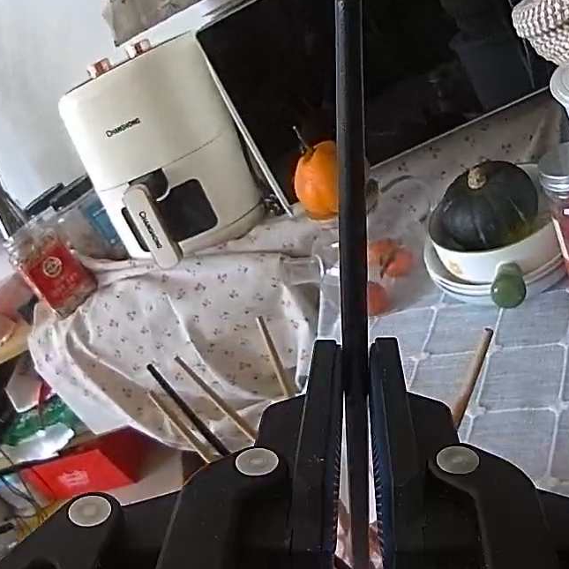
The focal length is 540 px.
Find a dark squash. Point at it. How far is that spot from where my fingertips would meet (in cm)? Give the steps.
Where the fingertips would meet: pixel (362, 366), depth ≈ 12.9 cm
Dark squash: pixel (489, 206), depth ≈ 50.9 cm
Ahead = object depth − fingertip depth = 50.9 − 12.9 = 38.0 cm
Right of the fingertips ≈ 12.4 cm
Down from the fingertips ≈ -4.6 cm
Total distance = √(ahead² + right² + down²) = √(38.0² + 12.4² + (-4.6)²) = 40.2 cm
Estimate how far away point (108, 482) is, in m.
0.972
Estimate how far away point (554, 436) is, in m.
0.368
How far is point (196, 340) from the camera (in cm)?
71.5
